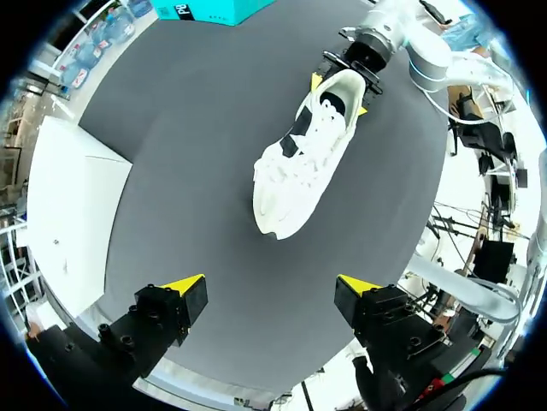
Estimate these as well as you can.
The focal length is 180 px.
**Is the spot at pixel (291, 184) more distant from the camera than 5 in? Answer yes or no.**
yes

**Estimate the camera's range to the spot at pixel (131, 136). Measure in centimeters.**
26.2 cm

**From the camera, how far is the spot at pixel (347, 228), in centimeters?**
33.2 cm

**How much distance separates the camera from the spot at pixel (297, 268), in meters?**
0.329 m

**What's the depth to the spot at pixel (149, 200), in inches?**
11.2 in

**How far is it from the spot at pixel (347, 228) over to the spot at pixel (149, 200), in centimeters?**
38.4 cm

